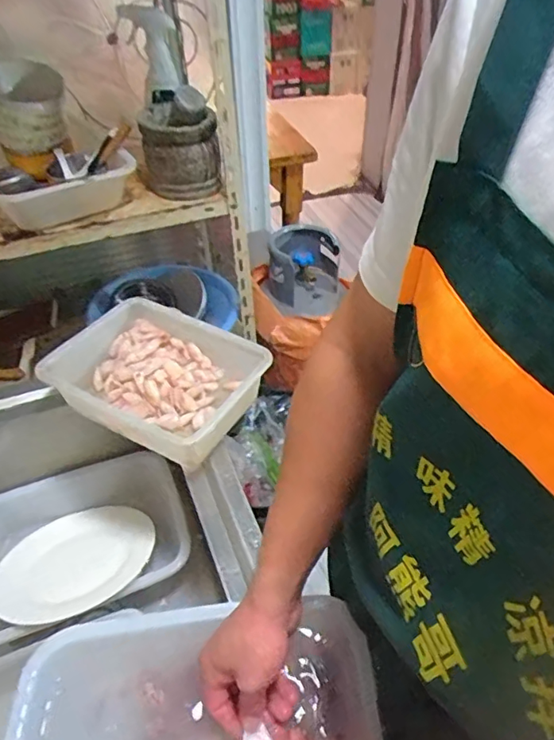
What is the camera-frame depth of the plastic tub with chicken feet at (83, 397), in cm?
81.6
